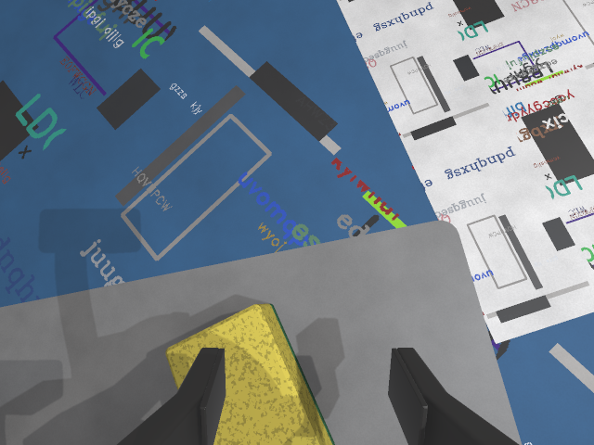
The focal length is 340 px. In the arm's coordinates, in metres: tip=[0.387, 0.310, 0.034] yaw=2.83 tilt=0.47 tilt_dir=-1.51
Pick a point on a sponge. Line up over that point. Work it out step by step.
Sponge: at (256, 381)
Going straight down, the gripper lands at: (320, 350)
Offset right in the picture ≈ -0.030 m
Offset up in the picture ≈ -0.011 m
Picture right, in the arm's axes = (cos(yaw), sin(yaw)) = (cos(2.83), sin(2.83)) = (-0.952, 0.307)
Picture up, in the arm's axes = (-sin(yaw), cos(yaw)) = (-0.307, -0.952)
Move = offset right × picture right + offset up × picture up = -0.030 × (-0.952, 0.307) + (-0.011) × (-0.307, -0.952) = (0.032, 0.001) m
Goal = tip + move = (0.387, 0.310) + (0.032, 0.001) = (0.419, 0.311) m
Length of the move = √(0.032² + 0.001²) = 0.032 m
Lined up before the move (within 0.02 m)? 0.032 ≥ 0.02, so no
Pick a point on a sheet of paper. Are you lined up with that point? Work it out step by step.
Sheet of paper: at (497, 141)
Going straight down, the gripper lands at: (320, 350)
Offset right in the picture ≈ 0.115 m
Offset up in the picture ≈ 0.130 m
Picture right, in the arm's axes = (cos(yaw), sin(yaw)) = (cos(2.83), sin(2.83)) = (-0.952, 0.307)
Picture up, in the arm's axes = (-sin(yaw), cos(yaw)) = (-0.307, -0.952)
Move = offset right × picture right + offset up × picture up = 0.115 × (-0.952, 0.307) + 0.130 × (-0.307, -0.952) = (-0.149, -0.088) m
Goal = tip + move = (0.387, 0.310) + (-0.149, -0.088) = (0.238, 0.222) m
Length of the move = √((-0.149)² + (-0.088)²) = 0.173 m
Lined up (within 0.02 m)? 0.173 ≥ 0.02, so no
